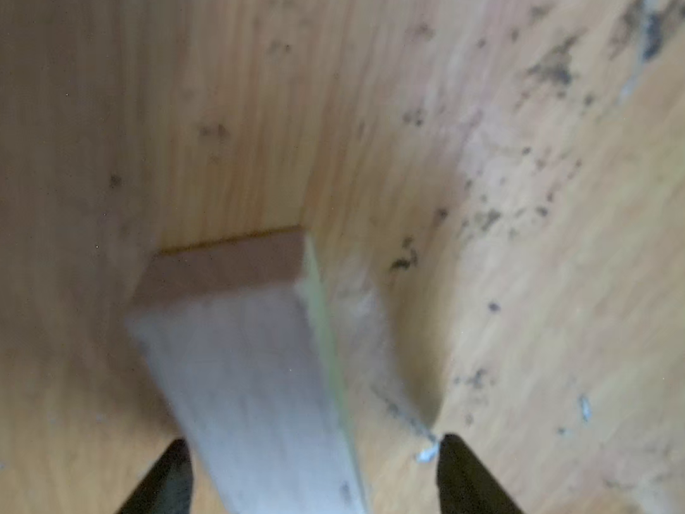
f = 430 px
Seen from the wrist camera, the plain pale wood block at (229, 314) is offset from the fingertips by 0.012 meters left.
The plain pale wood block at (229, 314) is at a depth of 0.066 meters.
In this camera frame, the fingers aim at the plain pale wood block at (229, 314) once they move up.
